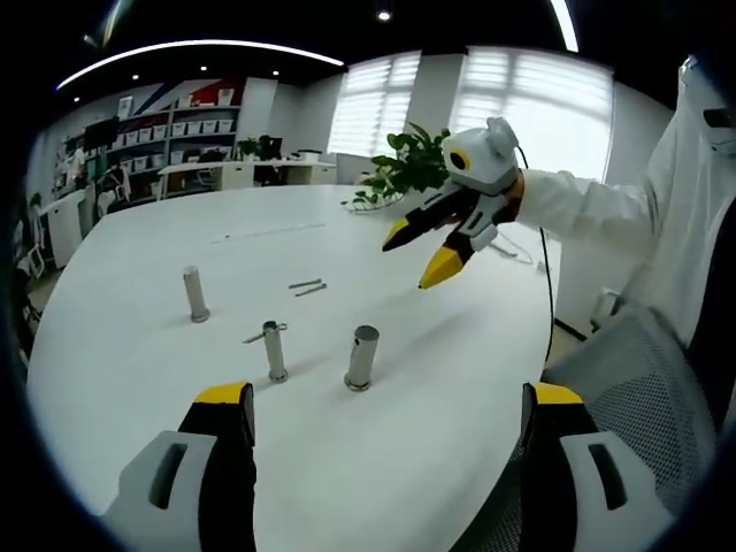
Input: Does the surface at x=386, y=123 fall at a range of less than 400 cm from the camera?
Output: Yep.
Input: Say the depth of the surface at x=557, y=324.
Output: Approx. 195.6 cm.
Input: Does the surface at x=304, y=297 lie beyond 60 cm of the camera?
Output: Nope.
